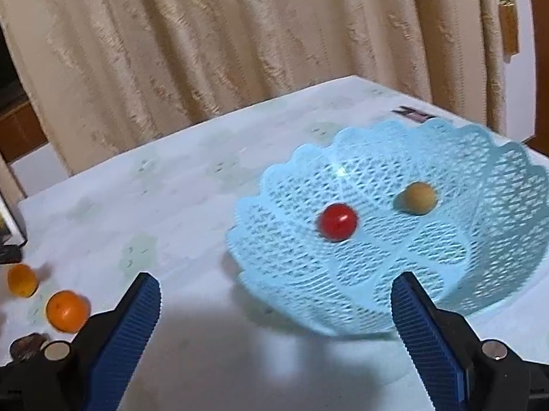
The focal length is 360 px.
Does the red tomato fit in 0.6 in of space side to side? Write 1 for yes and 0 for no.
0
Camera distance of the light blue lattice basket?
8.7 in
